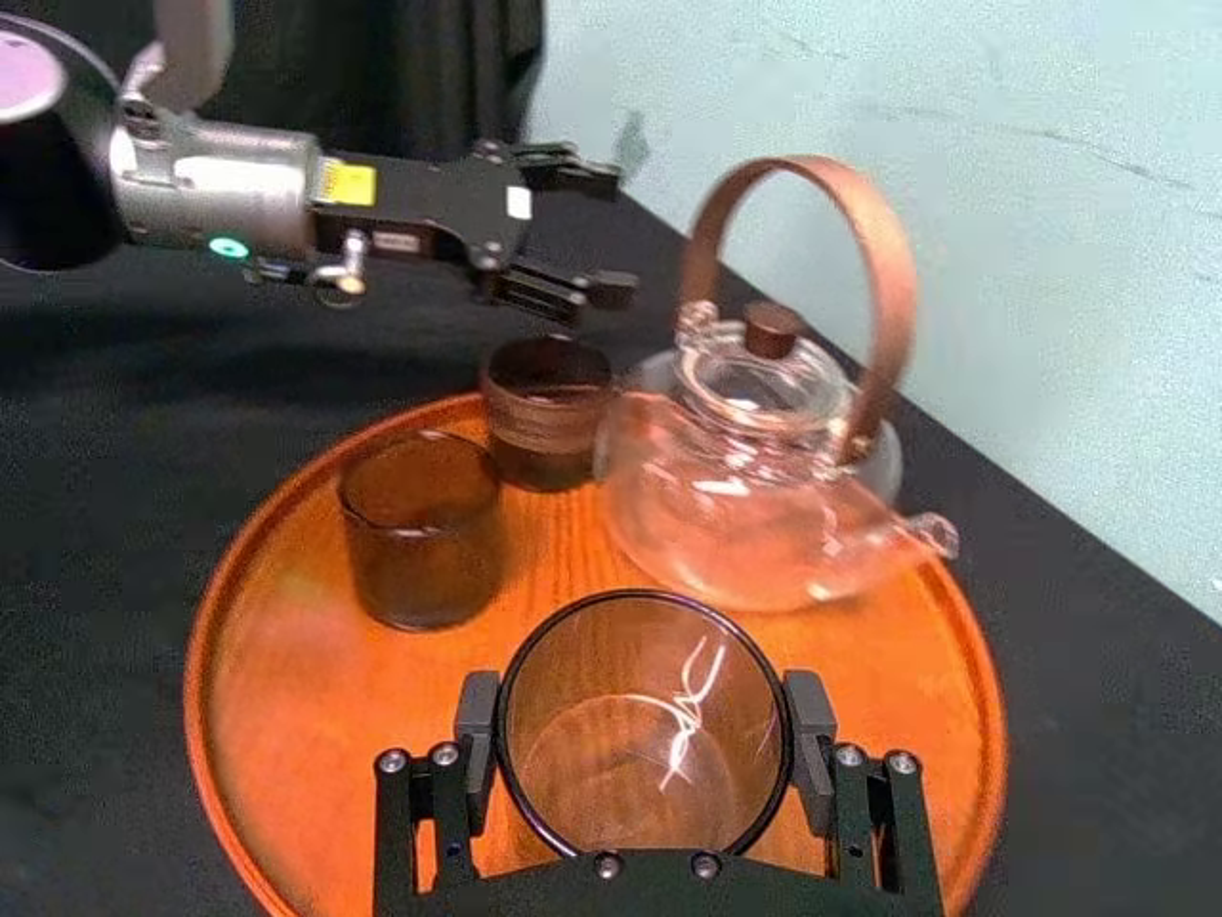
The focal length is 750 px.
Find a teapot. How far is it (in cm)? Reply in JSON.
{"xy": [749, 469], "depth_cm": 31.3}
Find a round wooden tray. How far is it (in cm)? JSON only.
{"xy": [302, 686], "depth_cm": 29.1}
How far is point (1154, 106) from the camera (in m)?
0.362
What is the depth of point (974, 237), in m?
0.462
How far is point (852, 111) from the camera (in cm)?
52.7
